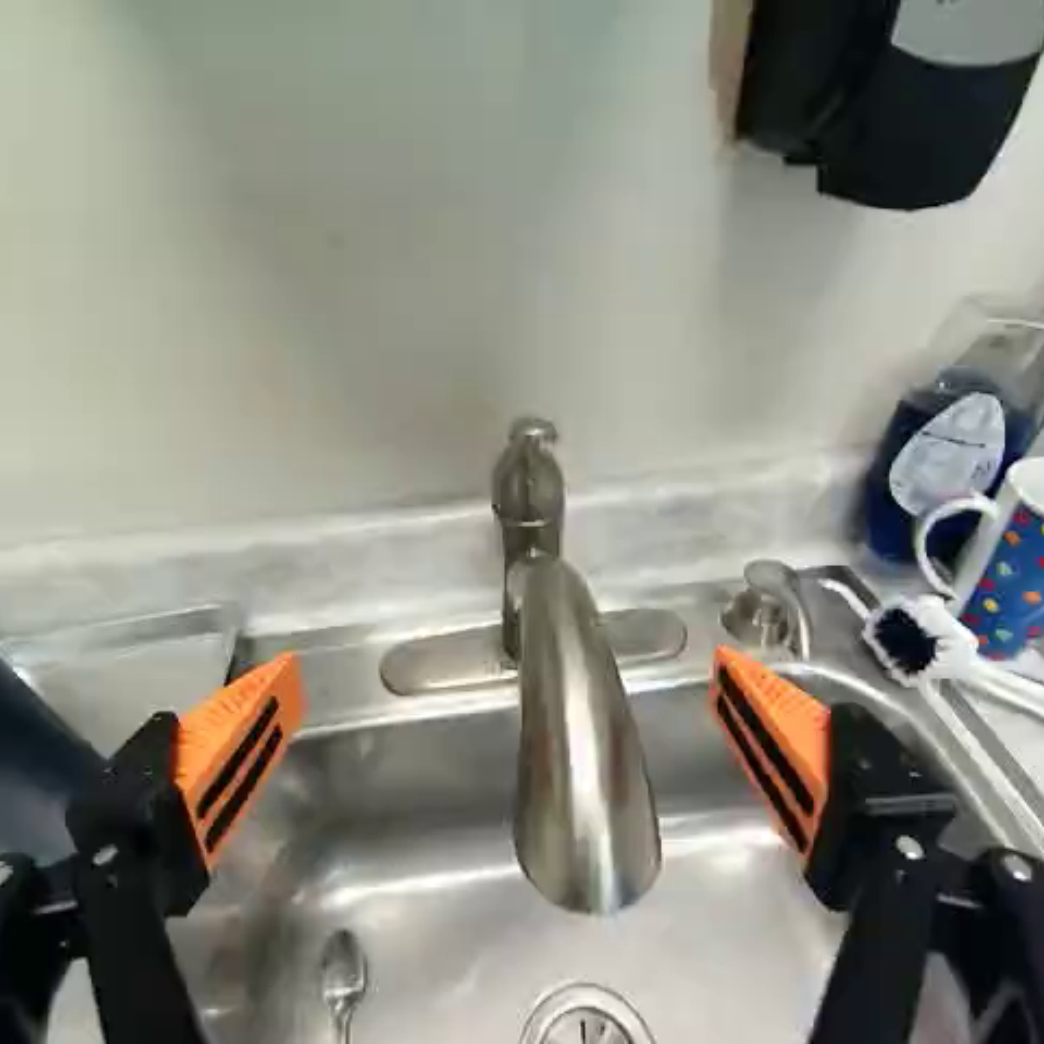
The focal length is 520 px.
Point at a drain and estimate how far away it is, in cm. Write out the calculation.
Location: (581, 1012)
Opposite edges: (531, 1013), (638, 1013)
Apparent size = 638 - 531 = 107 px
Real size ≈ 9.0 cm
Depth = focal length × real size / apparent size = 520 × 9.0 / 107 = 43.7 cm
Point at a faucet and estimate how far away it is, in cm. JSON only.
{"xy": [586, 838], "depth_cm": 16.9}
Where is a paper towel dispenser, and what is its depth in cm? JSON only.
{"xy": [897, 96], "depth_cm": 22.7}
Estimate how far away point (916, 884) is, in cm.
9.6
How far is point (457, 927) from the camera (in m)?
0.48
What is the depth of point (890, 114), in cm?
23.2
